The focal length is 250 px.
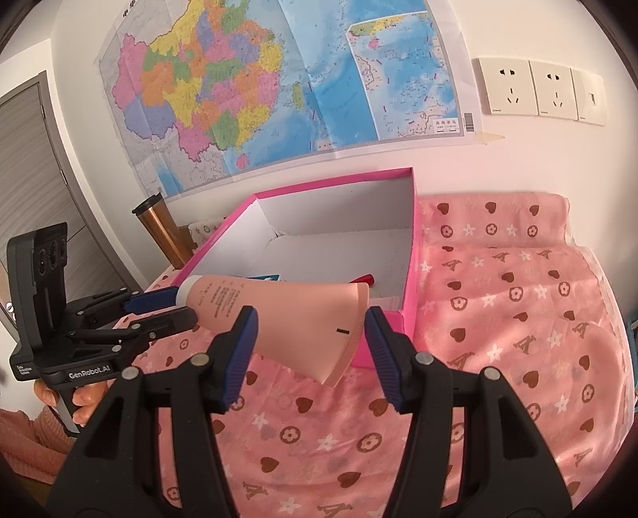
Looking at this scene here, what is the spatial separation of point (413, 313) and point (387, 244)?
16.0 centimetres

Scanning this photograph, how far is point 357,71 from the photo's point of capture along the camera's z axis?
27.9 centimetres

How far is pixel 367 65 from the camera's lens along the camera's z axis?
0.878 feet

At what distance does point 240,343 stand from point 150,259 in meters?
1.278

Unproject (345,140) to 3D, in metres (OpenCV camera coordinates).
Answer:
(0.056, -0.172, 0.358)

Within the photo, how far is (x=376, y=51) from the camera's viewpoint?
0.249 meters

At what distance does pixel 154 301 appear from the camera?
0.189 m

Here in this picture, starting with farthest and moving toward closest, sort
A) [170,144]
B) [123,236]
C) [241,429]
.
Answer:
[123,236], [170,144], [241,429]

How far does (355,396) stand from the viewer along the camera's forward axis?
204 mm

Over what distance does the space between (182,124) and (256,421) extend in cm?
59.0

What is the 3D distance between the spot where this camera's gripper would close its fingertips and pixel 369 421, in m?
0.139

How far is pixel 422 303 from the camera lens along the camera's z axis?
0.263 meters

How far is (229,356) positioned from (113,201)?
129.4cm

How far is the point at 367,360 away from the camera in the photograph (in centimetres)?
21.7

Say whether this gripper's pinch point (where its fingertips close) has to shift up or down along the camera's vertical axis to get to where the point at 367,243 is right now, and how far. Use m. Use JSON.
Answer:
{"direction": "up", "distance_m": 0.047}

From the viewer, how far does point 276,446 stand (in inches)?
7.13

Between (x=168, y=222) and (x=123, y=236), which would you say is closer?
(x=168, y=222)

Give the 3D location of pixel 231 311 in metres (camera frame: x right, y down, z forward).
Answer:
(-0.052, 0.041, 0.154)

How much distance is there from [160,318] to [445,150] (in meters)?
0.394

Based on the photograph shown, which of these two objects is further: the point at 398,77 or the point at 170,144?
the point at 170,144

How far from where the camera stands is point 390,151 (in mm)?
340

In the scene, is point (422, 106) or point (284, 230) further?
point (284, 230)

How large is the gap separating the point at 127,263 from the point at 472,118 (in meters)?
1.709

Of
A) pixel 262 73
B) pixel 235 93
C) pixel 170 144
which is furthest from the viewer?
pixel 170 144

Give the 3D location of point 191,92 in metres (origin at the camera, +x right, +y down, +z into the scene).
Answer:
(-0.249, -0.334, 0.396)

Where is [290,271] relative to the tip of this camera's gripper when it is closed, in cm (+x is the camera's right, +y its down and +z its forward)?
(-3.2, -0.1, 27.0)

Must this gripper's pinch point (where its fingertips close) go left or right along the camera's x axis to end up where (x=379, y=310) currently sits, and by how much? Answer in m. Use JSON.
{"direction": "right", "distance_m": 0.031}
